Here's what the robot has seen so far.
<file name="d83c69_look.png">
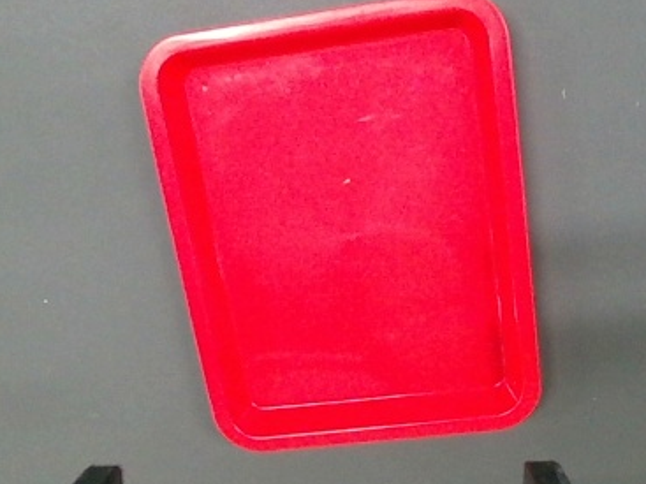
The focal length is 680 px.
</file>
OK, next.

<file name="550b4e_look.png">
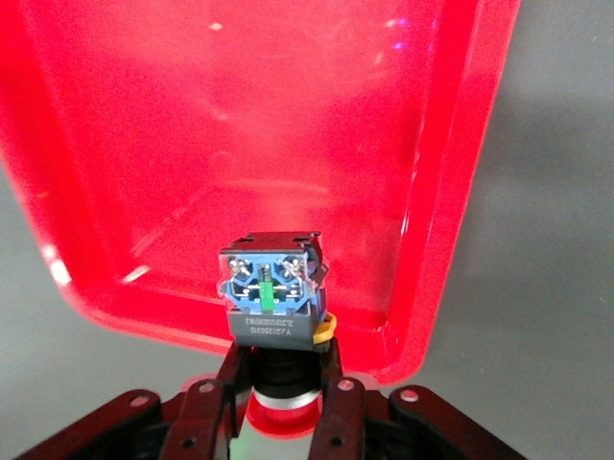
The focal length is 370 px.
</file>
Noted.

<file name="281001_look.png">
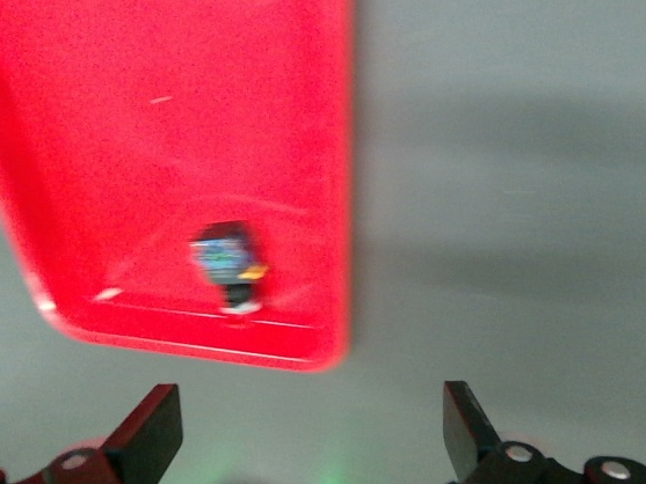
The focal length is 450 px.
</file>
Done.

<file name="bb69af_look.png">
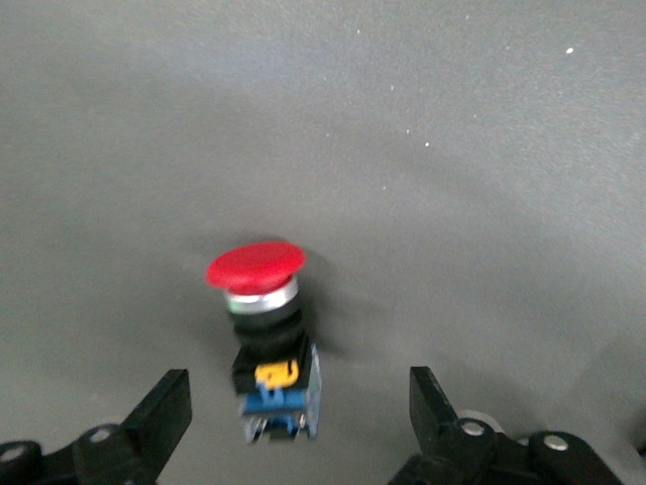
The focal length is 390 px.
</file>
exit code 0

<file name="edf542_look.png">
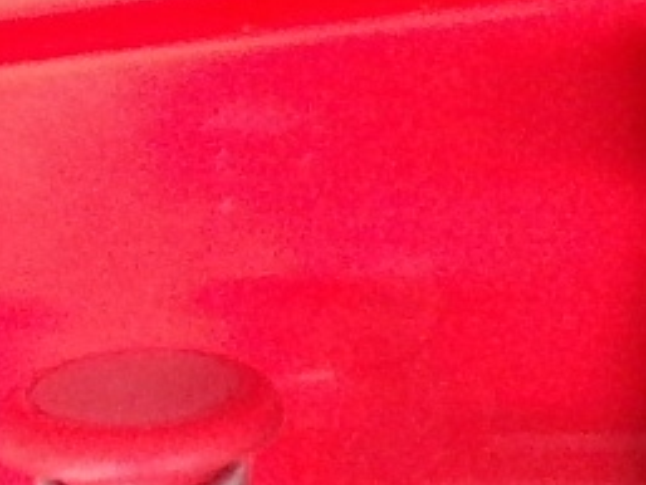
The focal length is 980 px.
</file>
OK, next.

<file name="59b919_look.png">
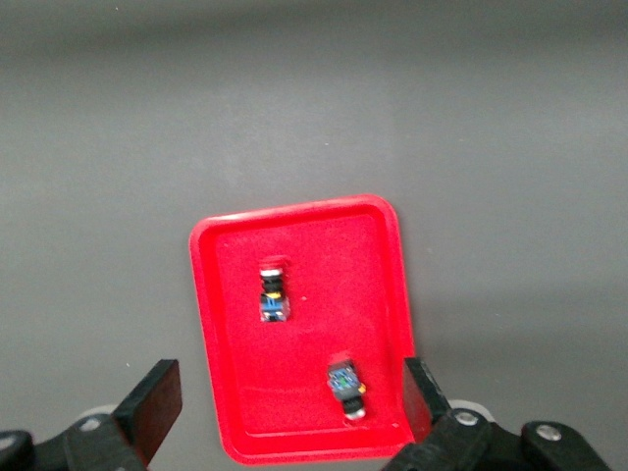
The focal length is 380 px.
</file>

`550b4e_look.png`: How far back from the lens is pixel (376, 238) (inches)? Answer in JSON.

{"estimate_in": 8.8}

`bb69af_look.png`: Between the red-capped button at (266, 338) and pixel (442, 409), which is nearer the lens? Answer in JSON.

{"estimate": "pixel (442, 409)"}

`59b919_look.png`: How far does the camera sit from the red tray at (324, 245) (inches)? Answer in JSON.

{"estimate_in": 19.6}

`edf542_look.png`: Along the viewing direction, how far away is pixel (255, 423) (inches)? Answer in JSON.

{"estimate_in": 5.4}

